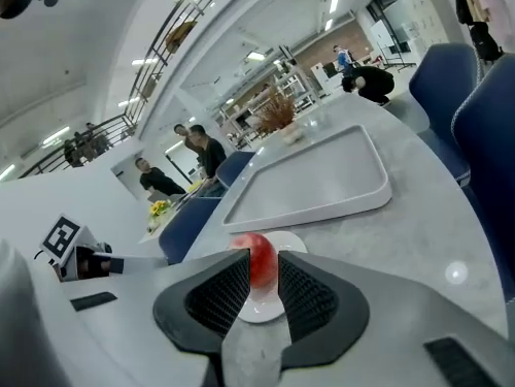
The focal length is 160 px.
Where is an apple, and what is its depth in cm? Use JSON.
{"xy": [264, 264], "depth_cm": 18.6}
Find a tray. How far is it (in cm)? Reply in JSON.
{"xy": [337, 176], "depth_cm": 29.4}
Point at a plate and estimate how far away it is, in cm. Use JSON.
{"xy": [264, 304], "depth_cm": 17.8}
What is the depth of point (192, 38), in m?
2.061
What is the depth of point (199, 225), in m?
0.625
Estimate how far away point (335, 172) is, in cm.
30.8
